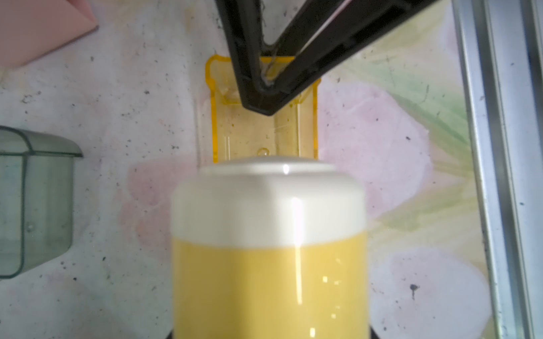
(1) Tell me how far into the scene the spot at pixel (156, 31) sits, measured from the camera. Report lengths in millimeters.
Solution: about 124 millimeters
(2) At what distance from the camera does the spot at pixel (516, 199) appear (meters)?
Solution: about 0.130 meters
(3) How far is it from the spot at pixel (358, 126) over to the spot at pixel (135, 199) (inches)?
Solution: about 5.0 inches
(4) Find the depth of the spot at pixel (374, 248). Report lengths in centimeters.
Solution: about 12.5 centimeters
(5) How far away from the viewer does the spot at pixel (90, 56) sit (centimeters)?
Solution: about 12.2 centimeters
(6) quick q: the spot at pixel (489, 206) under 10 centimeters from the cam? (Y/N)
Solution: N
